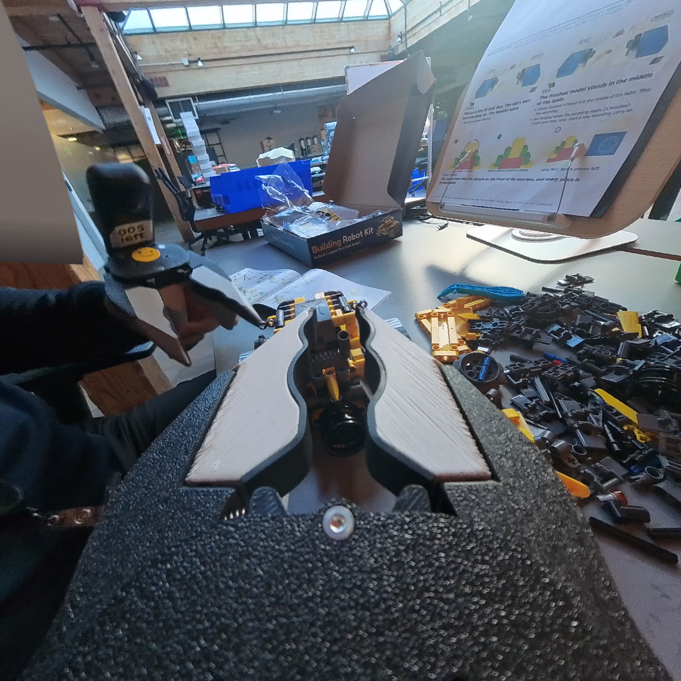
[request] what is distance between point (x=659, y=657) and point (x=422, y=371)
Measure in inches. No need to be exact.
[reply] 6
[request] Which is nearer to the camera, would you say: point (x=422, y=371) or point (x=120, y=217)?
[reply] point (x=422, y=371)
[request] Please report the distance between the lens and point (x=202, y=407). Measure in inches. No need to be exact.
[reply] 3
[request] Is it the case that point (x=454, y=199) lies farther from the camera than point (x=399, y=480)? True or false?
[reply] True.
